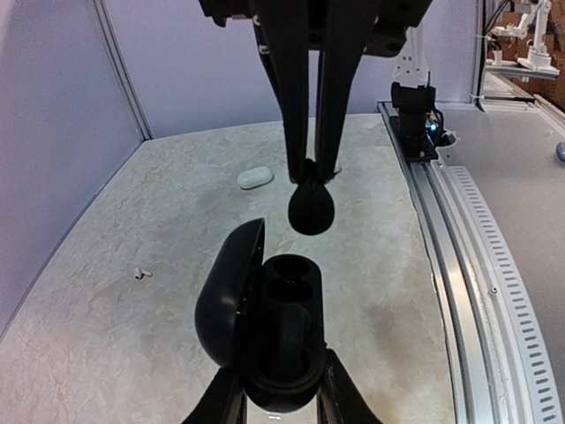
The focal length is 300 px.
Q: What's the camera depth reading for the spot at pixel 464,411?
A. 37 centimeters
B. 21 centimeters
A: B
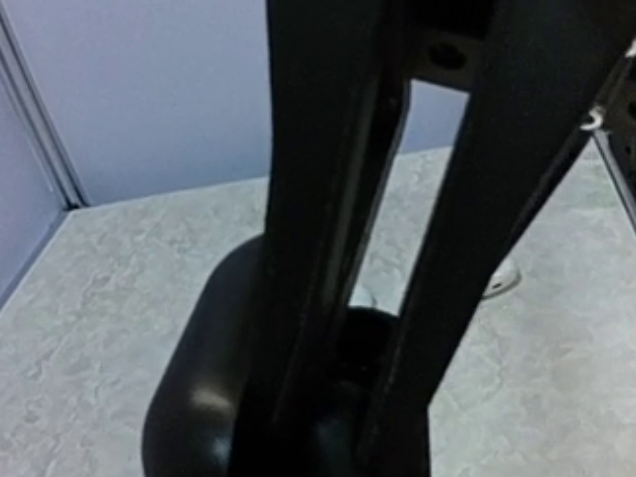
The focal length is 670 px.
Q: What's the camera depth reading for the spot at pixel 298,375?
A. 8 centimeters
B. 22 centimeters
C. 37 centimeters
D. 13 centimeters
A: A
